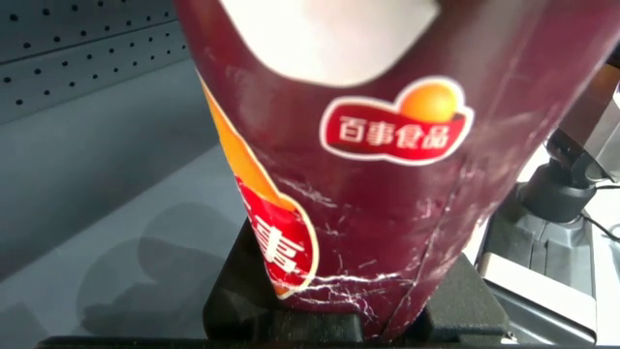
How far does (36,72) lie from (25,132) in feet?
0.187

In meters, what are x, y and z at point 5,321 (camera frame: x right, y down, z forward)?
(-0.189, 0.089, 0.194)

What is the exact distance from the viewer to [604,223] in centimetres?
49.1

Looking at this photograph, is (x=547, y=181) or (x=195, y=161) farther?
(x=547, y=181)

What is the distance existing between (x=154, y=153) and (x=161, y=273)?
132 millimetres

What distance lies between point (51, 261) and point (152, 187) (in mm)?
92

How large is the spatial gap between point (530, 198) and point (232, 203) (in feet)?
1.492

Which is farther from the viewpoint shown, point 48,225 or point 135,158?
point 135,158

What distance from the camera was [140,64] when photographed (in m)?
0.385

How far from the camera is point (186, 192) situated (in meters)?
0.297

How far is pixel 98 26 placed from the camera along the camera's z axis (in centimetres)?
32.1

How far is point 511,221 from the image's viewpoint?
0.498 m

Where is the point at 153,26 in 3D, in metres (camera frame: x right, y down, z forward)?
(-0.190, -0.179, 0.377)

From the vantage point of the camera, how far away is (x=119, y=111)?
13.53 inches

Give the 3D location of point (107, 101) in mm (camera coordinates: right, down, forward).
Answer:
(-227, -84, 348)

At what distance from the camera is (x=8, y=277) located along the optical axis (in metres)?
0.210

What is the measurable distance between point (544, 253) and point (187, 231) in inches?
19.19

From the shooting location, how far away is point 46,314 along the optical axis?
7.95 inches

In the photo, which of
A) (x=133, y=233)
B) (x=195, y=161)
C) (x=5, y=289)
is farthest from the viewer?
(x=195, y=161)

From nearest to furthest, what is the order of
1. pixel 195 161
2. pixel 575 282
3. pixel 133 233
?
pixel 133 233, pixel 195 161, pixel 575 282

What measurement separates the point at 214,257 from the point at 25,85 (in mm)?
241

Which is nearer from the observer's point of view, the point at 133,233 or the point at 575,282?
the point at 133,233

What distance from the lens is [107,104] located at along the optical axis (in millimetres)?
346
